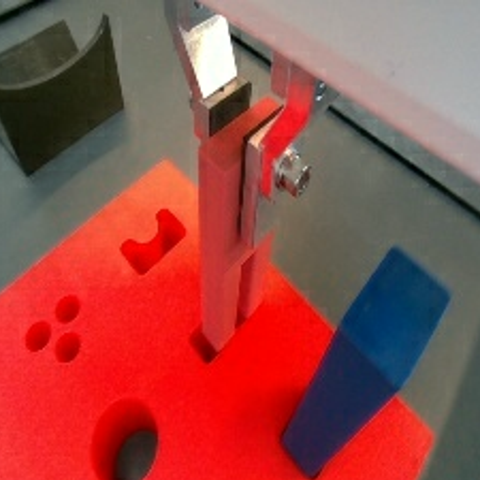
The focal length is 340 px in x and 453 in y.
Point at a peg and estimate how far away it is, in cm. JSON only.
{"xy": [368, 365], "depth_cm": 9.4}
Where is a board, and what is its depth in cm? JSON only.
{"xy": [199, 419], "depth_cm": 18.2}
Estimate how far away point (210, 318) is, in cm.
17.7
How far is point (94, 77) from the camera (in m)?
0.332
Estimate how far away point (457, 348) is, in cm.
25.6
